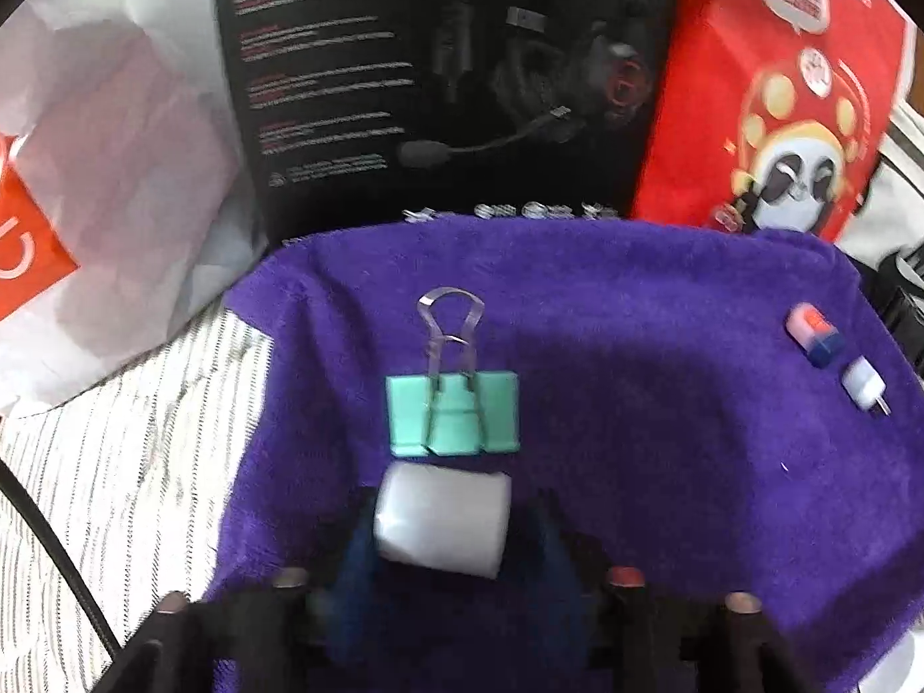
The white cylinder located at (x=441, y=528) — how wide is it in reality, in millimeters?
Roughly 34 mm.
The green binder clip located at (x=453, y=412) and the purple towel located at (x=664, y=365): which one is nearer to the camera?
The green binder clip sits closer.
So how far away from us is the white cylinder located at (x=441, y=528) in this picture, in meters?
Estimated at 0.098 m.
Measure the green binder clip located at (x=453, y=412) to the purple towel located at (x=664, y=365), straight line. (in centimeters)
Best guess: 9.8 cm.
